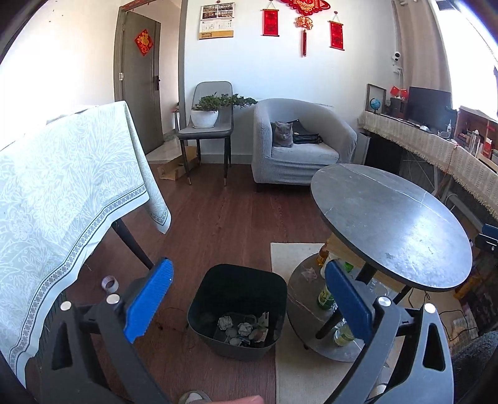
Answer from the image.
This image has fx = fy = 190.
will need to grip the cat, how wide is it Somewhere near 12.3 centimetres.
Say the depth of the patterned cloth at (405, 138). Around 95.9 centimetres.
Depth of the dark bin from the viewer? I'd estimate 56.3 centimetres.
